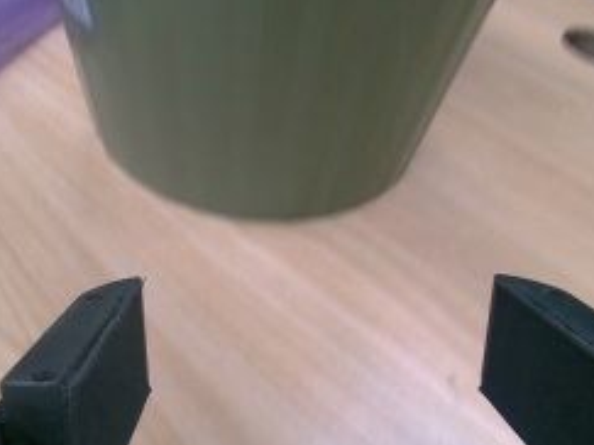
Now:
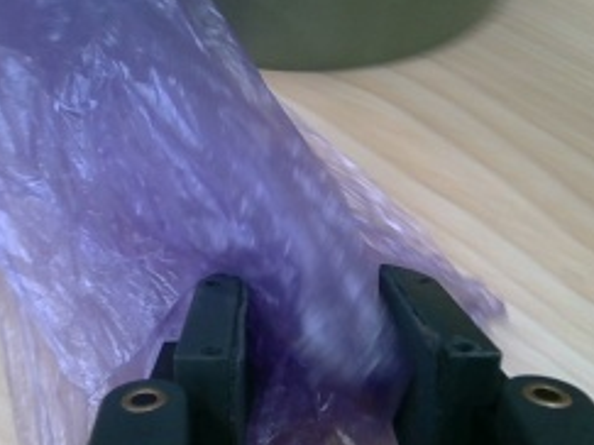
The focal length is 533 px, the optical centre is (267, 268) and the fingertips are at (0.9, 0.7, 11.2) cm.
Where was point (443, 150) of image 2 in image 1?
[370, 287]
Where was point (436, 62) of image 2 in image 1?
[365, 215]
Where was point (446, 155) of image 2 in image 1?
[372, 291]
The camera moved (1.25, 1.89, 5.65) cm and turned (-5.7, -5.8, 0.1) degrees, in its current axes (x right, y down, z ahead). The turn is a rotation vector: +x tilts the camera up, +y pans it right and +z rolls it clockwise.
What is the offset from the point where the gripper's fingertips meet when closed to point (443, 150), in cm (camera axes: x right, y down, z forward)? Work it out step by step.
In image 1: (370, 287)
Lens distortion: small
With the camera's turn undone = (370, 287) rotated by (5.7, 5.8, -0.1) degrees = (428, 233)
Shift in y = 233 - 150 = 83 px
Pixels from centre = 233 - 268 = -35 px
Depth = (focal length * move down - pixels from centre * move ahead) / shift = (533 * 1.89 - (-35) * 5.65) / 83 = (1007.37 - (-197.75)) / 83 = 1205.12 / 83 = 14.5 cm
Right of the camera = (x - centre x) * depth / focal length = (443 - 267) * 14.5 / 533 = 4.8 cm
Down from the camera = (y - centre y) * depth / focal length = (150 - 268) * 14.5 / 533 = -3.2 cm
Offset = (right, down, depth) - fingertips = (4.8, -3.2, 14.5) - (0.9, 0.7, 11.2) = (3.9, -3.9, 3.3) cm
If I closed now, would that point be between the fingertips? no
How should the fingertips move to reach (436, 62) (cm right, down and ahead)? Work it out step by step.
In image 1: (365, 215)
Lens distortion: small
With the camera's turn undone = (365, 215) rotated by (5.7, 5.8, -0.1) degrees = (424, 158)
Shift in y = 158 - 62 = 96 px
Pixels from centre = 158 - 268 = -110 px
Depth = (focal length * move down - pixels from centre * move ahead) / shift = (533 * 1.89 - (-110) * 5.65) / 96 = (1007.37 - (-621.5)) / 96 = 1628.87 / 96 = 17.0 cm
Right of the camera = (x - centre x) * depth / focal length = (436 - 267) * 17.0 / 533 = 5.4 cm
Down from the camera = (y - centre y) * depth / focal length = (62 - 268) * 17.0 / 533 = -6.6 cm
Offset = (right, down, depth) - fingertips = (5.4, -6.6, 17.0) - (0.9, 0.7, 11.2) = (4.5, -7.3, 5.8) cm
If I closed now, would that point be between the fingertips? no
